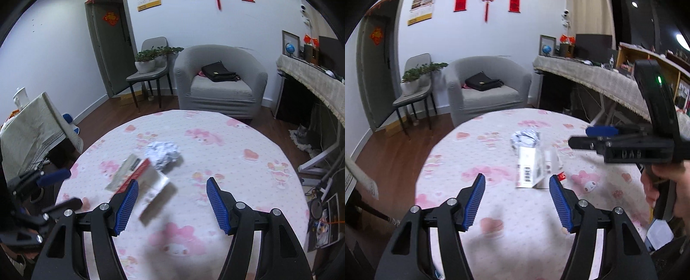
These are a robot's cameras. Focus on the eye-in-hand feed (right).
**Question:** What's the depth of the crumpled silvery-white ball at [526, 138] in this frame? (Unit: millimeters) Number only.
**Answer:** 245

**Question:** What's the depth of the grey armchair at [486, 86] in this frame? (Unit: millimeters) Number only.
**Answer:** 1090

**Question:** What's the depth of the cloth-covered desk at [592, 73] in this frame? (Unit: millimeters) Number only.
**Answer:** 768

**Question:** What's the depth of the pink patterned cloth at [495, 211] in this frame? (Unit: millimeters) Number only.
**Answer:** 164

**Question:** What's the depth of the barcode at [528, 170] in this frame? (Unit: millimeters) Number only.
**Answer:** 216

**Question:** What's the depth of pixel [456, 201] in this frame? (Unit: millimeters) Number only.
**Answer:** 74

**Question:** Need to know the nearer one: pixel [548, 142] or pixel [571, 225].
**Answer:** pixel [571, 225]

